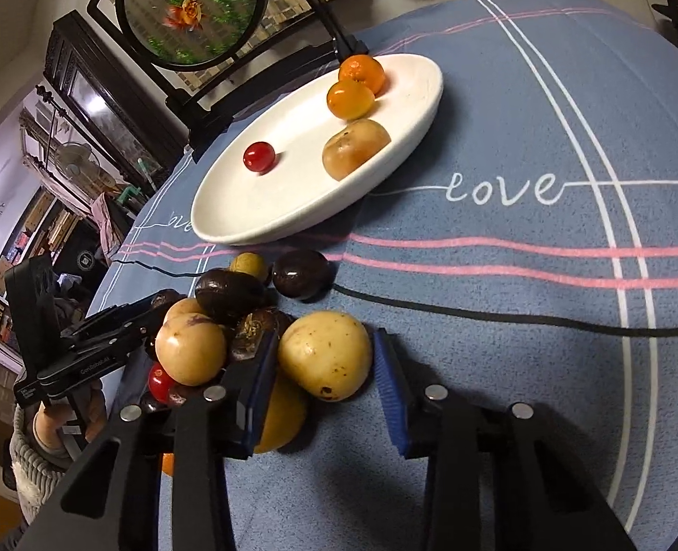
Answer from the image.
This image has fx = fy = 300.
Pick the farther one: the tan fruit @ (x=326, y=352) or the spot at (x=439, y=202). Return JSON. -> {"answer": "spot at (x=439, y=202)"}
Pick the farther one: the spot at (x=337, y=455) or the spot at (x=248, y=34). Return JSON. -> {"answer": "spot at (x=248, y=34)"}
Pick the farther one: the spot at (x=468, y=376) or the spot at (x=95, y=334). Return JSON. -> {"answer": "spot at (x=95, y=334)"}
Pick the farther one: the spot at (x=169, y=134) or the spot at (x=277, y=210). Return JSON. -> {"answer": "spot at (x=169, y=134)"}
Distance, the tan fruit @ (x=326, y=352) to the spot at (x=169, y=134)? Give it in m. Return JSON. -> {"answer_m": 1.732}
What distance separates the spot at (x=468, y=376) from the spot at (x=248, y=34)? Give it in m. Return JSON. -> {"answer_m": 0.498}
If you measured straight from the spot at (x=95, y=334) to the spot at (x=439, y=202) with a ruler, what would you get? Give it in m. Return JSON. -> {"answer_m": 0.300}
